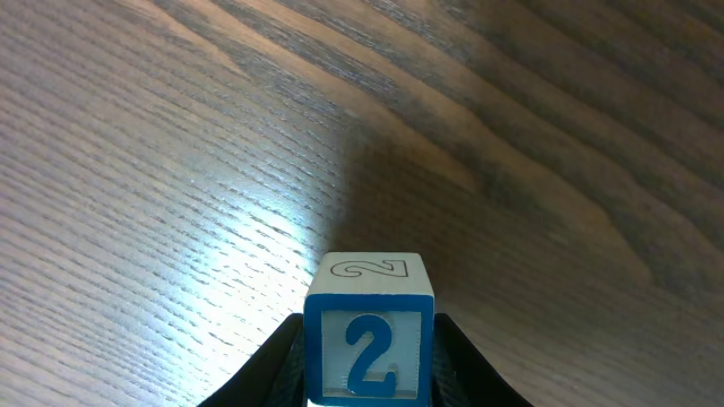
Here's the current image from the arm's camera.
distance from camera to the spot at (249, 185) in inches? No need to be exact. 4 inches
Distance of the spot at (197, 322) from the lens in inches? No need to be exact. 5 inches
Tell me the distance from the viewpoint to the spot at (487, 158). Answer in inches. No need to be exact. 4 inches
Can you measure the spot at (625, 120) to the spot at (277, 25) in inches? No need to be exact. 4 inches
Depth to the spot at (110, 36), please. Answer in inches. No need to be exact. 4 inches
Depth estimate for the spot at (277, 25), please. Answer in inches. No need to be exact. 4 inches
